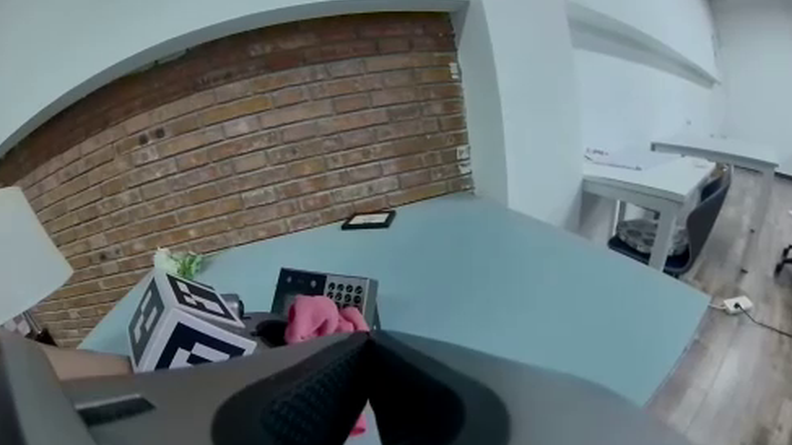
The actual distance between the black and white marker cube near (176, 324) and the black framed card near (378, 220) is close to 63.2 cm.
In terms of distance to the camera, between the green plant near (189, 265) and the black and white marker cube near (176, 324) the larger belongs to the green plant.
